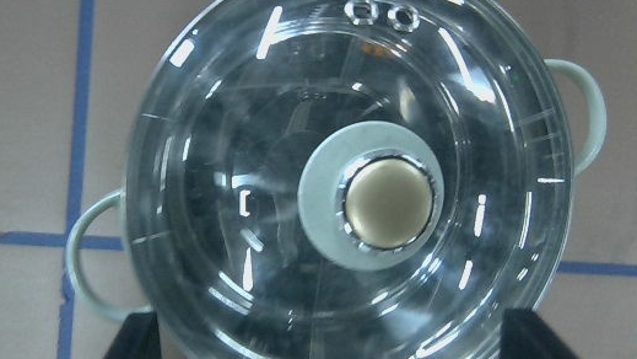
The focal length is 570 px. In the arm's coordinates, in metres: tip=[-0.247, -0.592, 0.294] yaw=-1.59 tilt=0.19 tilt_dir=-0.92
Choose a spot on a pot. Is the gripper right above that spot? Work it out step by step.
Pot: at (344, 194)
Going straight down, the gripper lands at: (256, 210)
Error right in the image ≈ 0.023 m
Error up in the image ≈ 0.029 m
Image right, in the arm's axes = (cos(yaw), sin(yaw)) = (cos(-1.59), sin(-1.59)) = (-0.019, -1.000)
Image up, in the arm's axes = (-sin(yaw), cos(yaw)) = (1.000, -0.019)
Move = error right × image right + error up × image up = 0.023 × (-0.019, -1.000) + 0.029 × (1.000, -0.019) = (0.029, -0.024) m
Goal = tip + move = (-0.247, -0.592) + (0.029, -0.024) = (-0.218, -0.616) m
Distance to move = √(0.029² + (-0.024)²) = 0.038 m
Lined up (within 0.02 m)? 0.038 ≥ 0.02, so no
